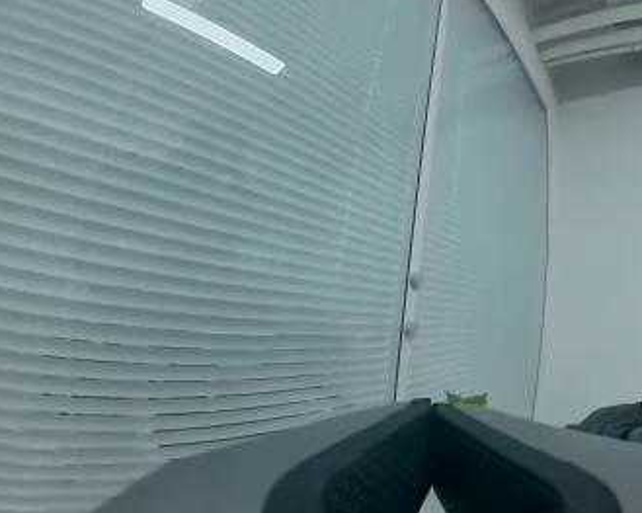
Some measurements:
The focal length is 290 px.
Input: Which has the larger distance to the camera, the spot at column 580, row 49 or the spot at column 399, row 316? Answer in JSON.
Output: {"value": "spot at column 580, row 49"}
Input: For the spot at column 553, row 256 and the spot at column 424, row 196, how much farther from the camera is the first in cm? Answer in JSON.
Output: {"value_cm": 70.3}
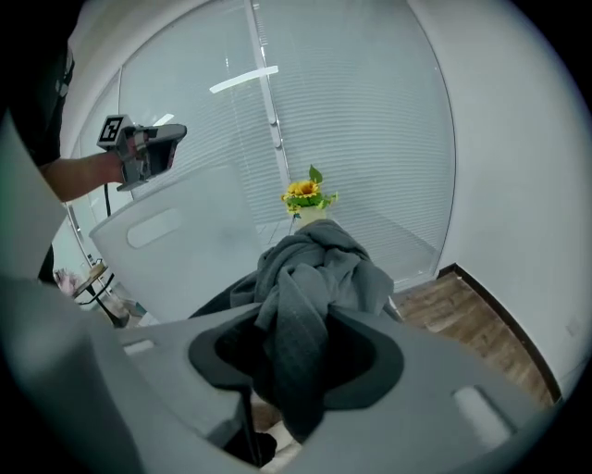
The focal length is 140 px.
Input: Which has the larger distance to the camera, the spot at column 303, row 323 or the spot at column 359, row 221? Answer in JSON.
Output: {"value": "spot at column 359, row 221"}
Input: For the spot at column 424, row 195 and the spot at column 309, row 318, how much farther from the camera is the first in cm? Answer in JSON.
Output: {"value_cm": 57.6}
